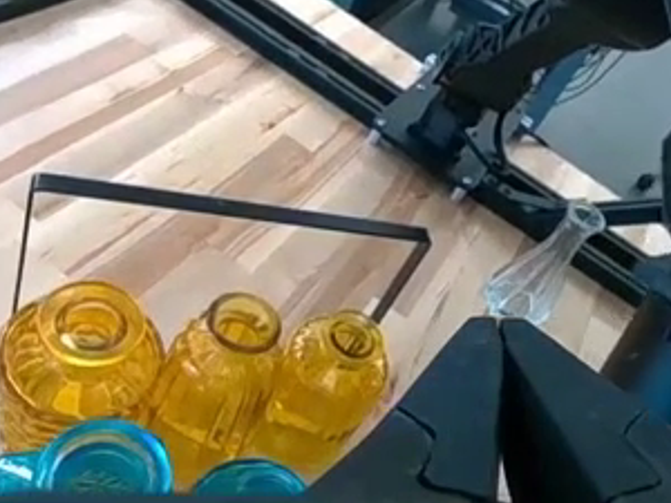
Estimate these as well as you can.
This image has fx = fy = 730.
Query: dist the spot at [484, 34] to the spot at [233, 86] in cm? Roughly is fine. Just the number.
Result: 26
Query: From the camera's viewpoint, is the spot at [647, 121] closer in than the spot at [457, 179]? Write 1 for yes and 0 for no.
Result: 0
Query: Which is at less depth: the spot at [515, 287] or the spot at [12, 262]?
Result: spot at [12, 262]
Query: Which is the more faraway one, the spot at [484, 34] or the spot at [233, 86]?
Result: spot at [233, 86]
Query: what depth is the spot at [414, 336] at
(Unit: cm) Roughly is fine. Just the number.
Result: 61
